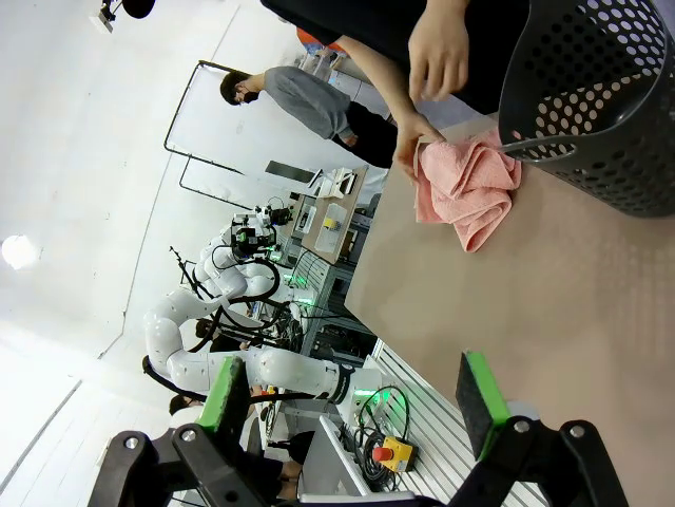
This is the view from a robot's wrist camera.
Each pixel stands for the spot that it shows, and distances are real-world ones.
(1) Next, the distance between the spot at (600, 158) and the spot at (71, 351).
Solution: 4.89 metres
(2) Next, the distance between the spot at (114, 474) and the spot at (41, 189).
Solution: 4.61 metres
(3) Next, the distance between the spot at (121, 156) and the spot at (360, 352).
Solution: 3.13 metres
